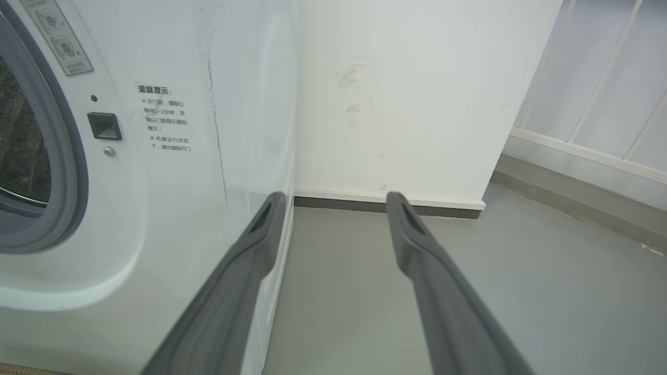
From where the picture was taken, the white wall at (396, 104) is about seventy-nine centimetres away.
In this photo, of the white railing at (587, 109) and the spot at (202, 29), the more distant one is the white railing at (587, 109).
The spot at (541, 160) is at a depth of one hundred twenty-nine centimetres.
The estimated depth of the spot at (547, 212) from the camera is one hundred five centimetres.
